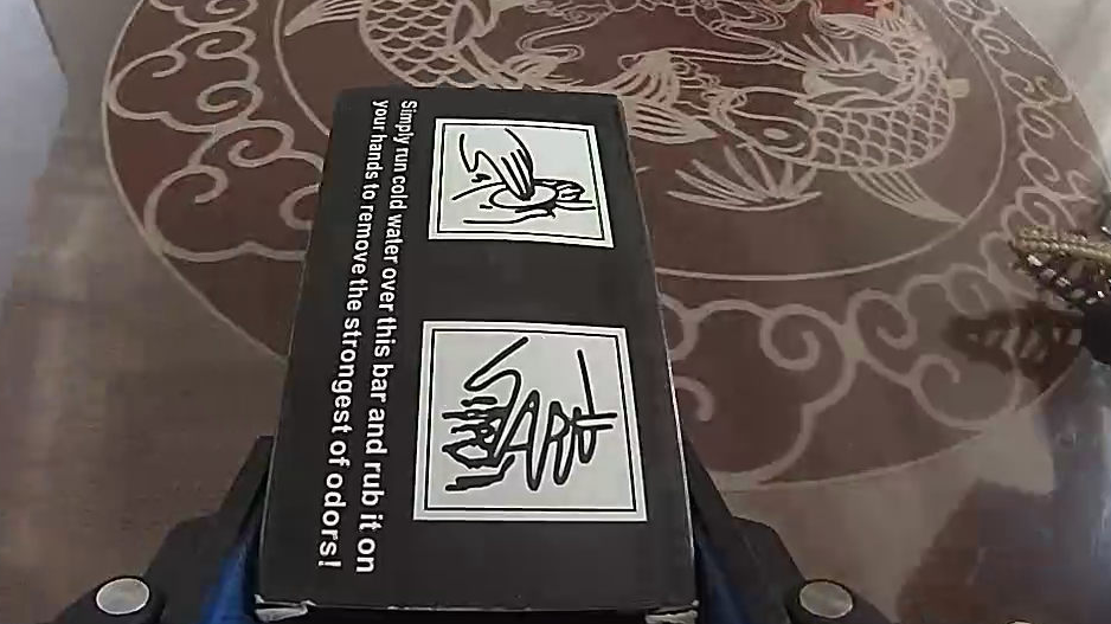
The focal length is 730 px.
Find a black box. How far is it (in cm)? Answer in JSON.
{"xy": [474, 444], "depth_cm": 9.6}
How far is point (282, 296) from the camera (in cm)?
15.5
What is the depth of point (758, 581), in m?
0.079
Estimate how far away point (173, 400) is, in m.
0.139
